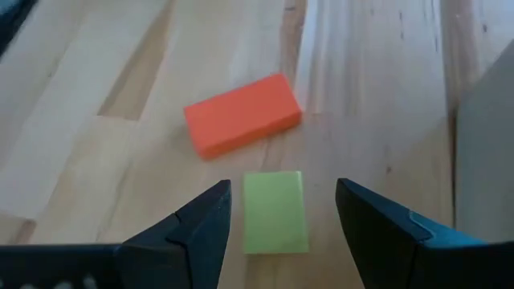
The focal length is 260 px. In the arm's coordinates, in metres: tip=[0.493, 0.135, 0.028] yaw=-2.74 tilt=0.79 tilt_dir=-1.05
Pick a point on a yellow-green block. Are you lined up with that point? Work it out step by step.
Yellow-green block: pixel (275, 212)
Spot straight below the gripper: (288, 196)
Error right in the picture ≈ -0.006 m
Error up in the picture ≈ -0.007 m
Picture right, in the arm's axes = (cos(yaw), sin(yaw)) = (cos(-2.74), sin(-2.74)) = (-0.920, -0.391)
Picture up, in the arm's axes = (-sin(yaw), cos(yaw)) = (0.391, -0.920)
Move = error right × picture right + error up × picture up = -0.006 × (-0.920, -0.391) + (-0.007) × (0.391, -0.920) = (0.003, 0.009) m
New position = tip + move = (0.493, 0.135) + (0.003, 0.009) = (0.496, 0.144) m
Length of the move = √(0.003² + 0.009²) = 0.009 m
Lined up (within 0.02 m)? 0.009 < 0.02, so yes
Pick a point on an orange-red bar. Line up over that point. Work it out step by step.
Orange-red bar: pixel (243, 116)
Spot straight below the gripper: (288, 196)
Error right in the picture ≈ -0.022 m
Error up in the picture ≈ 0.045 m
Picture right, in the arm's axes = (cos(yaw), sin(yaw)) = (cos(-2.74), sin(-2.74)) = (-0.920, -0.391)
Picture up, in the arm's axes = (-sin(yaw), cos(yaw)) = (0.391, -0.920)
Move = error right × picture right + error up × picture up = -0.022 × (-0.920, -0.391) + 0.045 × (0.391, -0.920) = (0.038, -0.033) m
New position = tip + move = (0.493, 0.135) + (0.038, -0.033) = (0.531, 0.102) m
Length of the move = √(0.038² + (-0.033)²) = 0.050 m
Lined up before moving (within 0.02 m)? 0.050 ≥ 0.02, so no
